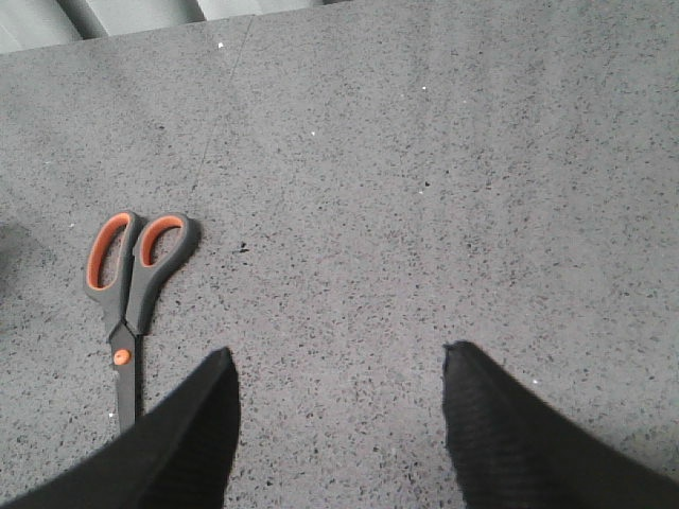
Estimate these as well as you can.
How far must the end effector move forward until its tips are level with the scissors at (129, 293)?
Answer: That'd be 21.2 cm.
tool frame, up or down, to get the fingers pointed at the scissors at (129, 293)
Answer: Go down.
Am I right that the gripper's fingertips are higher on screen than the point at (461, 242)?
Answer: No.
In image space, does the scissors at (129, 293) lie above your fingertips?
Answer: Yes.
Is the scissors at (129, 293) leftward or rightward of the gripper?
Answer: Left.
